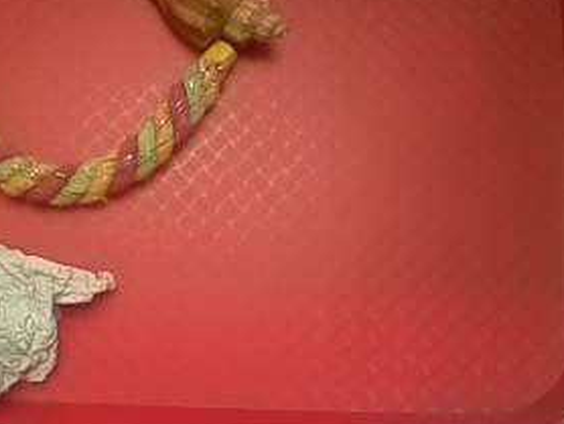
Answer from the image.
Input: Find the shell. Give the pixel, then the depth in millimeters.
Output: (203, 1), 279 mm
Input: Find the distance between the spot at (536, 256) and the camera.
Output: About 315 mm.
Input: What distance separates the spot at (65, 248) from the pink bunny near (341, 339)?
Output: I can't spot any pink bunny.
